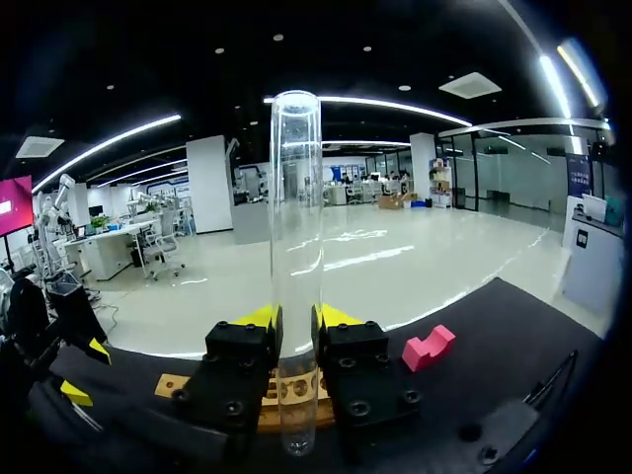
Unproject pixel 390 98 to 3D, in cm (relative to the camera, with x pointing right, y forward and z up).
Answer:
(171.1, 324.2, 259.0)

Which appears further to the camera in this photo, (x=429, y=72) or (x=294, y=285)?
(x=429, y=72)

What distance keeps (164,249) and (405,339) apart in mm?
2996

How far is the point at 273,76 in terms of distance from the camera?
2552 millimetres

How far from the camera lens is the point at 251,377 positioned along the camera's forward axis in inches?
2.49

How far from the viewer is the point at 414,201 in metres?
5.49

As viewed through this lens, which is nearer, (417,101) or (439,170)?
(417,101)

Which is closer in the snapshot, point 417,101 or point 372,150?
point 417,101

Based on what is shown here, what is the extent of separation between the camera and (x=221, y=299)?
193.4 cm

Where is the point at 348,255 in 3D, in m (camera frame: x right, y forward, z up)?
(0.629, 2.883, -0.355)

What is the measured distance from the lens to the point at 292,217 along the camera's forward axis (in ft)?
0.30

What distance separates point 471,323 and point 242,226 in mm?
3710

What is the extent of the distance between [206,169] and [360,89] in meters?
3.76

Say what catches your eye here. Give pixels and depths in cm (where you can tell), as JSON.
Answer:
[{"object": "wooden rack", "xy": [293, 390], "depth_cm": 8.8}, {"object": "small pink block", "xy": [427, 348], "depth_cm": 23.4}, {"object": "clear glass test tube", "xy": [297, 248]}]

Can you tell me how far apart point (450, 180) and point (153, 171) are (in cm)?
856.5

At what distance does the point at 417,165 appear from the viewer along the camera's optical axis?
5328 millimetres

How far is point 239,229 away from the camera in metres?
3.69

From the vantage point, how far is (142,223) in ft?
9.21
